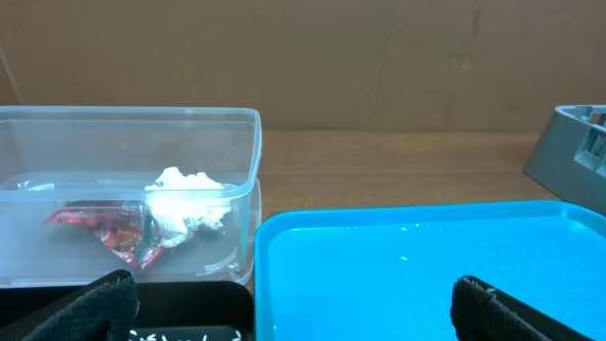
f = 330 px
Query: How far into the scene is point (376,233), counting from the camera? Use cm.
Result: 36.9 cm or so.
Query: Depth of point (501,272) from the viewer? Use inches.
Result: Looks like 12.9 in.
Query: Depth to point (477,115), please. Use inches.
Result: The camera is 25.3 in from point (477,115).
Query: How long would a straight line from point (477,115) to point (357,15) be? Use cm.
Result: About 30.7 cm, straight-line.
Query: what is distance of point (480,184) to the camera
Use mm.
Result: Maybe 482 mm.
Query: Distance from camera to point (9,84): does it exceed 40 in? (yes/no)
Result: No.
